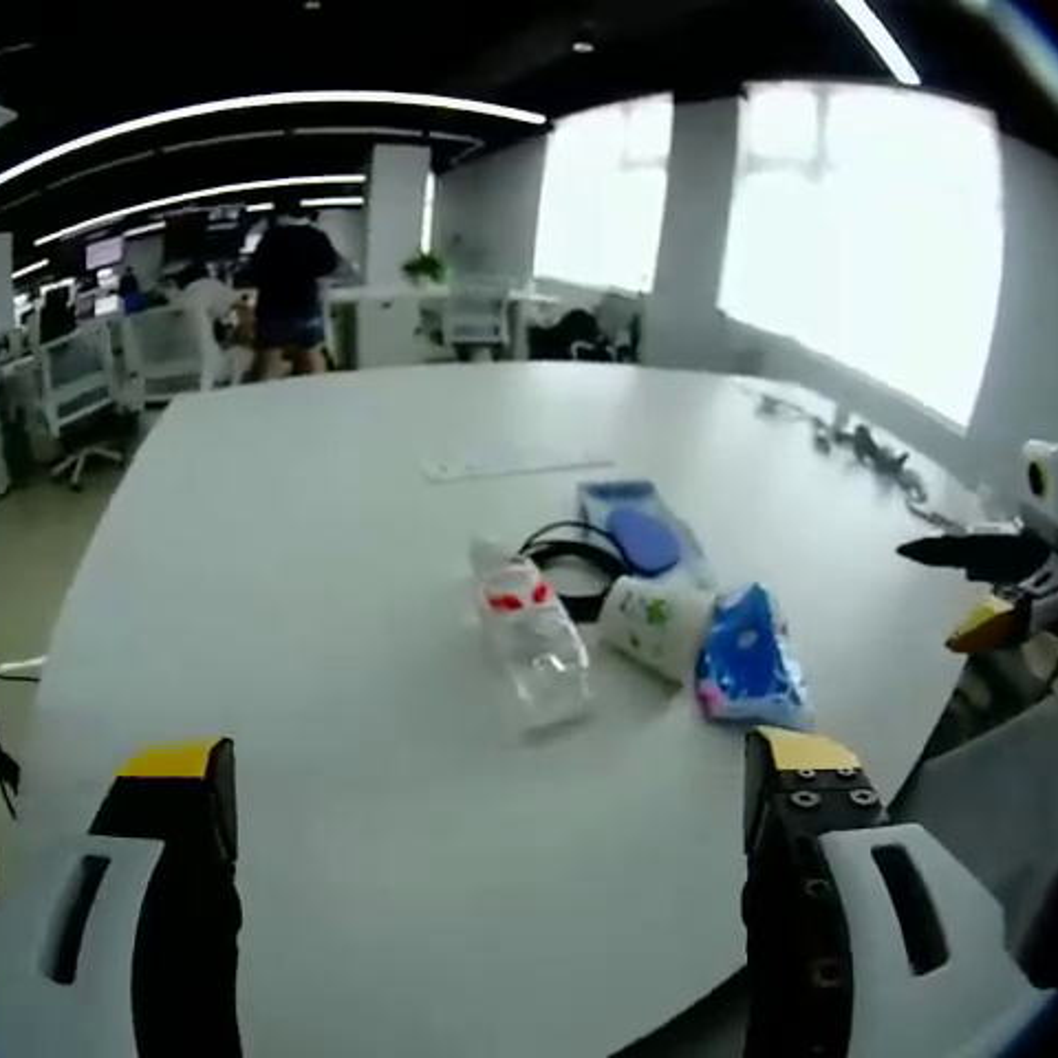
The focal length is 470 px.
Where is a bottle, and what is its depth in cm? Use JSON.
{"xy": [530, 629], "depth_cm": 31.8}
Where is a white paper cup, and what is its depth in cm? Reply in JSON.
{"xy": [653, 622], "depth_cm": 32.3}
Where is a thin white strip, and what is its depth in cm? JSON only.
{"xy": [338, 177], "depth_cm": 440.4}
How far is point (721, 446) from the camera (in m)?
0.80
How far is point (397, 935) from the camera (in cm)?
17.8
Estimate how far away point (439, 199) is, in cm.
540.4
